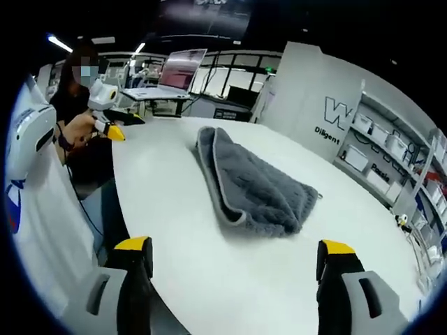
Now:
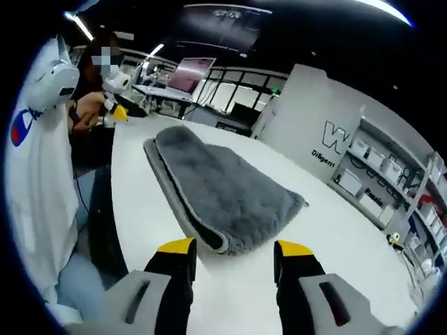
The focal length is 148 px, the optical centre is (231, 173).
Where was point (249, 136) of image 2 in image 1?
[250, 119]
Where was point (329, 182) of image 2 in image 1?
[335, 159]
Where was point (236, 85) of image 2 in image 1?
[229, 68]
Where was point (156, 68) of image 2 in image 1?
[143, 64]
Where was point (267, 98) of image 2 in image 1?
[262, 78]
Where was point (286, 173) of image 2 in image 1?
[295, 161]
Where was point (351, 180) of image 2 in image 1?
[357, 156]
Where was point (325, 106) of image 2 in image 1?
[323, 82]
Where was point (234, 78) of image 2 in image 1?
[226, 62]
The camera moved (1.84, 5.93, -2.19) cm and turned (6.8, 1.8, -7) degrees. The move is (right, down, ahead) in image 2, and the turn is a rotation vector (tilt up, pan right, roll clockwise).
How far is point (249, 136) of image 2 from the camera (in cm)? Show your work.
Match in image 1: (250, 119)
Lens distortion: small
Corrected for the turn = (250, 119) rotated by (-6.8, -1.8, 7) degrees = (250, 141)
Parallax in y = 141 − 136 = 5 px, too small to triangulate
Estimated depth ≈ 294.6 cm
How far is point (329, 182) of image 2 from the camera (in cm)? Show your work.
Match in image 1: (335, 159)
Lens distortion: too large to triangulate
Estimated depth ≈ 191.0 cm
